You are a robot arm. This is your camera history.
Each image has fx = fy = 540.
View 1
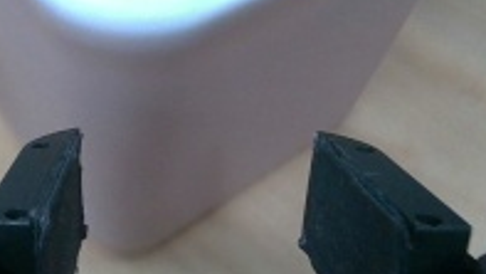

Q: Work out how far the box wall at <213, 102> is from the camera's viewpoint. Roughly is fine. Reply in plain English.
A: About 16 centimeters from the camera.
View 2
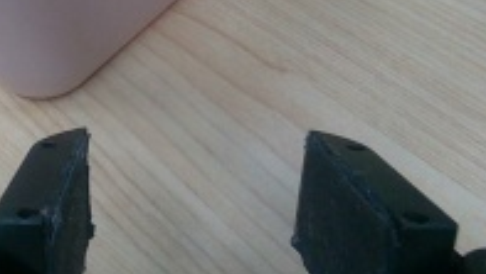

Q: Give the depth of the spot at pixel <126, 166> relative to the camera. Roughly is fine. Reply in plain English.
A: Approximately 18 centimeters.
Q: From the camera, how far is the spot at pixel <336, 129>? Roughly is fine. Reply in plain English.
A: Its depth is about 19 centimeters.
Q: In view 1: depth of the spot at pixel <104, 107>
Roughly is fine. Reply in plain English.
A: 15 centimeters from the camera.
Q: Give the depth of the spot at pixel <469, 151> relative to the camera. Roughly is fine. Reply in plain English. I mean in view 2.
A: About 19 centimeters.
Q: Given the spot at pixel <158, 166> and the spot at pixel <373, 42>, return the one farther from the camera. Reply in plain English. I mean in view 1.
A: My answer is the spot at pixel <373, 42>.
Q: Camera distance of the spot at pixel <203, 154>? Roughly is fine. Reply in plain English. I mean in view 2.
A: I'd estimate 18 centimeters.
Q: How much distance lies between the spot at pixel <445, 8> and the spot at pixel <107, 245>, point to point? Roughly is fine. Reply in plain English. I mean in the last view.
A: Approximately 16 centimeters.
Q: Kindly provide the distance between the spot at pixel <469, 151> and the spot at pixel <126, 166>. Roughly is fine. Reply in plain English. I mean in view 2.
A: My estimate is 11 centimeters.
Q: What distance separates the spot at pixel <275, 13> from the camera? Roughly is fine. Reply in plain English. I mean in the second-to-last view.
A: Roughly 14 centimeters.
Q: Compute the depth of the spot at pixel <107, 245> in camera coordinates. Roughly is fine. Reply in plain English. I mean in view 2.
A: I'd say 16 centimeters.
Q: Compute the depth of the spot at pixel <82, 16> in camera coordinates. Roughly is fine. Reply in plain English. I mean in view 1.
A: Maybe 12 centimeters.
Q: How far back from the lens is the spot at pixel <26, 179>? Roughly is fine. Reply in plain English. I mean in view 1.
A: It's about 8 centimeters away.
